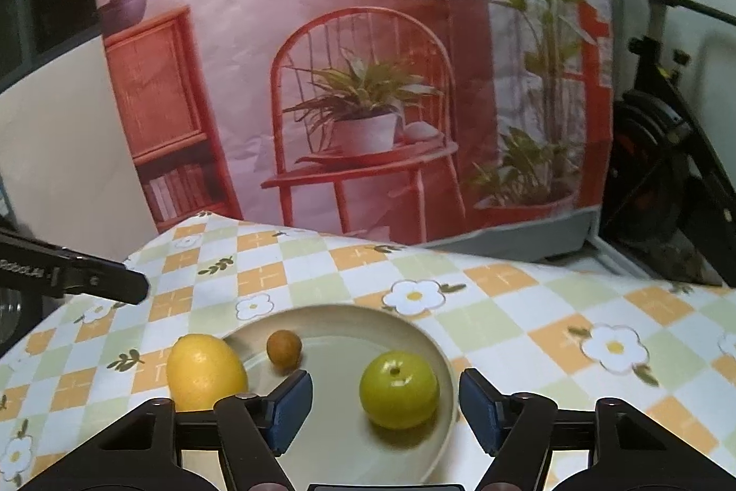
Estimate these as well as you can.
Q1. Reading this image like a line of Arabic text, which would you reach first, the green fruit at (399, 389) or the lemon?
A: the lemon
B: the green fruit
A1. B: the green fruit

Q2. Drawing a vertical divider line midway between the green fruit at (399, 389) and the lemon, which side of it is the green fruit at (399, 389) on, right or left?
A: right
B: left
A2. A: right

